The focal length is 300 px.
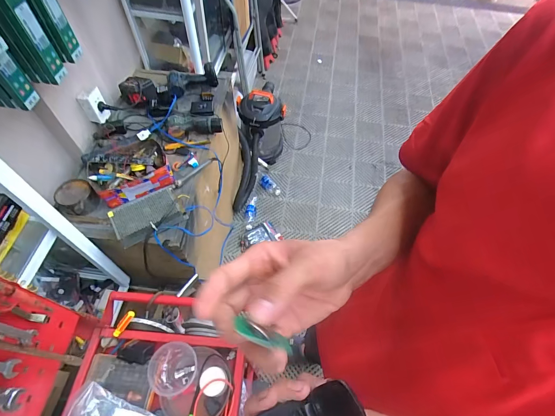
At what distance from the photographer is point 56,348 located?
0.552 m

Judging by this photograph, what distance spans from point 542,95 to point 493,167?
0.184ft

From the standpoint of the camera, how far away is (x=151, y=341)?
27.24 inches

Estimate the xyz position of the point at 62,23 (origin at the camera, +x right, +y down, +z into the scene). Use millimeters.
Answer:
(-557, -478, 786)

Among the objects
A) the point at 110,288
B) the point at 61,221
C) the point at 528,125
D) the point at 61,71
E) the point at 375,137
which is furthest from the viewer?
the point at 375,137

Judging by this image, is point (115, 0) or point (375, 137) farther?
point (375, 137)

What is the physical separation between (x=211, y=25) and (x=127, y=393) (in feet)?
5.887

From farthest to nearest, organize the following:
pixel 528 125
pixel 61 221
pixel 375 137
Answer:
1. pixel 375 137
2. pixel 61 221
3. pixel 528 125

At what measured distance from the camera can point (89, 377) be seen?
2.108 feet

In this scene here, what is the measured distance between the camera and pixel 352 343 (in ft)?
1.426

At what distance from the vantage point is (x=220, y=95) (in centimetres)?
129.2

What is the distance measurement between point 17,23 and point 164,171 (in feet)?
1.545

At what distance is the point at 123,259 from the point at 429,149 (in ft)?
3.220

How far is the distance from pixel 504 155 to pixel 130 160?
39.38 inches

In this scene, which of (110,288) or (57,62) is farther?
(110,288)

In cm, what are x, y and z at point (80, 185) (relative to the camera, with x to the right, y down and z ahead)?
(-61.6, -7.1, 95.0)

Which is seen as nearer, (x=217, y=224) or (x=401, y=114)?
(x=217, y=224)

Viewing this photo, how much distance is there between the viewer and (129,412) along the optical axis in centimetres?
60.0

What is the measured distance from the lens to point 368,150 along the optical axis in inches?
85.63

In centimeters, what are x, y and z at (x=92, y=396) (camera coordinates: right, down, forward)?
(-34.6, 35.2, 56.7)

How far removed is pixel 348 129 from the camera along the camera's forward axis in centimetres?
228.7

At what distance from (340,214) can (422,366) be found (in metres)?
1.571

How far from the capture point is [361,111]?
2.467 m
